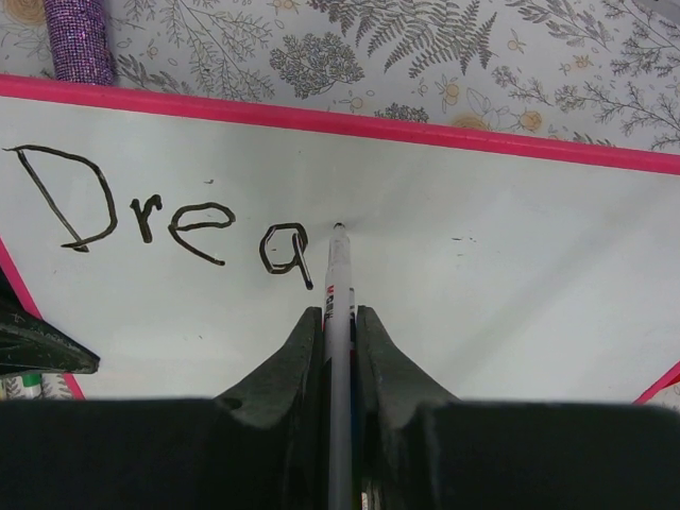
more distant of the spot at x=352, y=440 / the spot at x=460, y=185: the spot at x=460, y=185
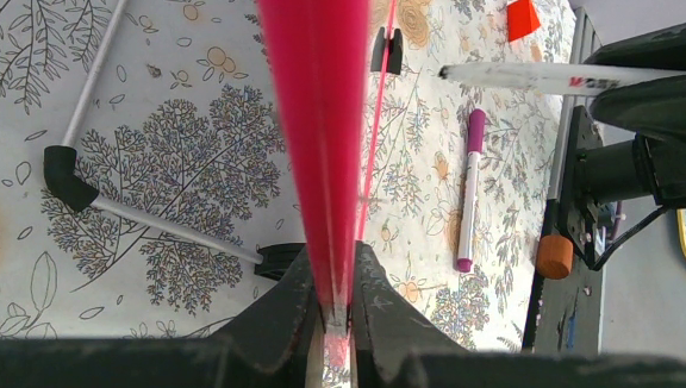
more distant of the spot at x=173, y=179 / the spot at x=19, y=274: the spot at x=173, y=179
